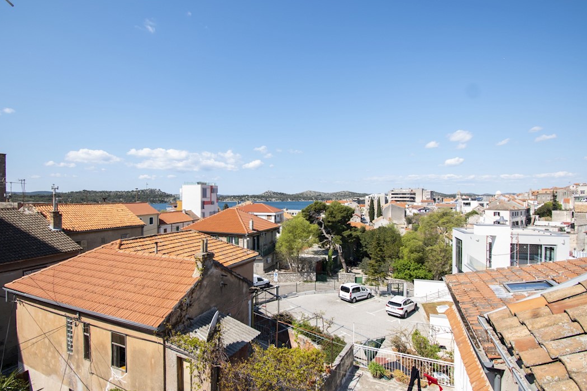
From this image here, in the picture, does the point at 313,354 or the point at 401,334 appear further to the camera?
the point at 401,334

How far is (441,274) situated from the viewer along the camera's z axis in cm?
3573

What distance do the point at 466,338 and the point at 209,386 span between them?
5.93 meters

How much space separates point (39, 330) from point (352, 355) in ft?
34.9

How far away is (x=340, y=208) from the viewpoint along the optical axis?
44372 mm

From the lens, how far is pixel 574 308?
3.47 meters

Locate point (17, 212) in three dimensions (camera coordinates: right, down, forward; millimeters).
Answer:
(-16367, 1017, 18413)

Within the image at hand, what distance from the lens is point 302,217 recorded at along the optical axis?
39817 millimetres

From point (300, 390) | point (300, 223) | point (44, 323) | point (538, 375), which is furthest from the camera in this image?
point (300, 223)

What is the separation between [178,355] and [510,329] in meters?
7.09

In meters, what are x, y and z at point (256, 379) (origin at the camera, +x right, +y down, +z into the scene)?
(-0.80, 3.96, 6.84)

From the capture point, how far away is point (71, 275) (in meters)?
10.8

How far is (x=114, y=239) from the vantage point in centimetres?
2518

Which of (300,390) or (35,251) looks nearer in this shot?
(300,390)

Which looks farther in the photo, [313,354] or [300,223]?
[300,223]

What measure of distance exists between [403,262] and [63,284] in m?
33.1

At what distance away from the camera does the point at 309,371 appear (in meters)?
7.10

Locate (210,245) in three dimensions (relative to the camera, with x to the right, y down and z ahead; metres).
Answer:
(-3.72, 2.26, 14.14)

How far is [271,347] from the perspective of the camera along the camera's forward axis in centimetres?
735

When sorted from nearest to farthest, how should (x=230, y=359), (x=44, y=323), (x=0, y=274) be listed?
(x=230, y=359) → (x=44, y=323) → (x=0, y=274)

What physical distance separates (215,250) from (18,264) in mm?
9767

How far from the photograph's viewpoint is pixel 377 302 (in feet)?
89.8

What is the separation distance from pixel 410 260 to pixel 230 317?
32556mm
